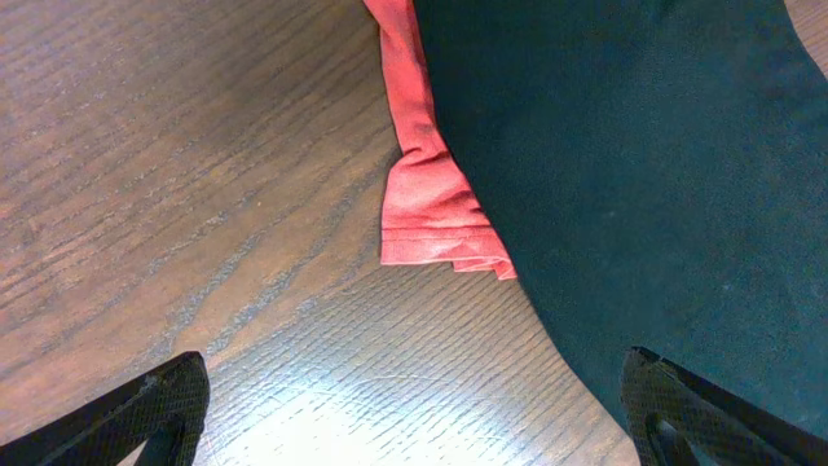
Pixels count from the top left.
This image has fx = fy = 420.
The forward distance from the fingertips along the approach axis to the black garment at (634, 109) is 17.6 centimetres.
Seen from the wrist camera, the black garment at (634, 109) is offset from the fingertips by 12.8 centimetres to the right.
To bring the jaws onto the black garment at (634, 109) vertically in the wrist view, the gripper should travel 3.5 centimetres up.
